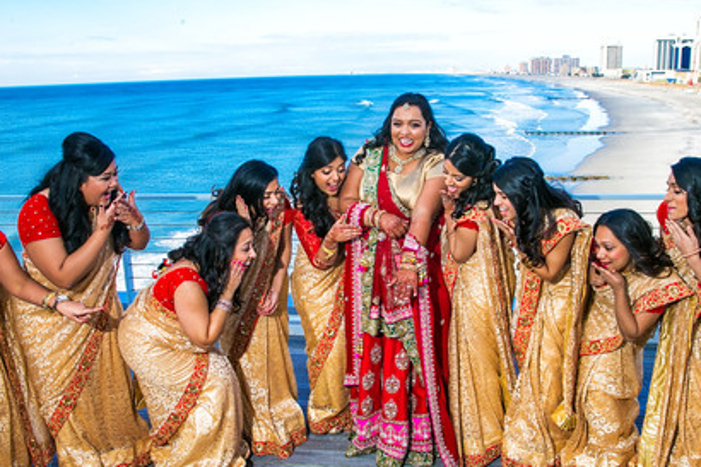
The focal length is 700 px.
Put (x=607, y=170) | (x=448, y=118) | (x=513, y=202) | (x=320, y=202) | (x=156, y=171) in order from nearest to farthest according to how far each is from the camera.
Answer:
(x=513, y=202) < (x=320, y=202) < (x=607, y=170) < (x=156, y=171) < (x=448, y=118)

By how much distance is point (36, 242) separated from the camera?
10.2ft

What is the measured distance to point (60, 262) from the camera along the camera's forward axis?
10.4 ft

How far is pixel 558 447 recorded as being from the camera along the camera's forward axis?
3.37 meters

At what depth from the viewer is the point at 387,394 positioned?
3456mm

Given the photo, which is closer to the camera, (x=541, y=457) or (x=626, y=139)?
(x=541, y=457)

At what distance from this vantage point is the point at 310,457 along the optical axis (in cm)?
363

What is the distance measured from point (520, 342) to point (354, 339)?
827 millimetres

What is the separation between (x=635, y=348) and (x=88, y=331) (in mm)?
2573

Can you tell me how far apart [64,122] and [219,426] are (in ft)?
210

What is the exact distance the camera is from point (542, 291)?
330 cm

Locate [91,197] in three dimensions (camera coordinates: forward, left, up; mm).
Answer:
(3218, 1167, 161)

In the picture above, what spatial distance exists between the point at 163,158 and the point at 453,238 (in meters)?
36.5

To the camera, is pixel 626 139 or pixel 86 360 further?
pixel 626 139

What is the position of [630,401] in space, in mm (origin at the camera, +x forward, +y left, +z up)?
(3254, -1317, -789)

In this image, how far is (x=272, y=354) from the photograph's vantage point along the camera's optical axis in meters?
3.73

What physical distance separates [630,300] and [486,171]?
2.79 ft

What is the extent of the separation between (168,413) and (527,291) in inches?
70.3

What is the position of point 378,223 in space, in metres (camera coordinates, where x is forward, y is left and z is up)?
(3.26, -0.13, 0.05)

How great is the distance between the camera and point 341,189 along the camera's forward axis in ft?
11.8

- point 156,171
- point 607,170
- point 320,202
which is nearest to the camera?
point 320,202

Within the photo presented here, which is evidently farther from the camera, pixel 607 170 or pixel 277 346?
pixel 607 170

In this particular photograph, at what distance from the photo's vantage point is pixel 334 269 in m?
3.74
